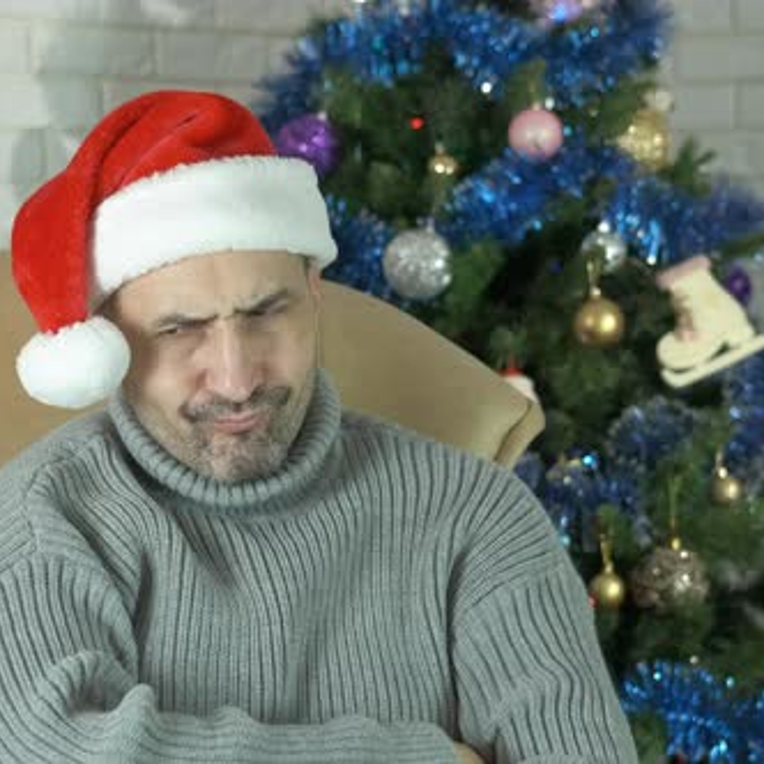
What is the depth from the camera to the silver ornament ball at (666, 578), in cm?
266.4
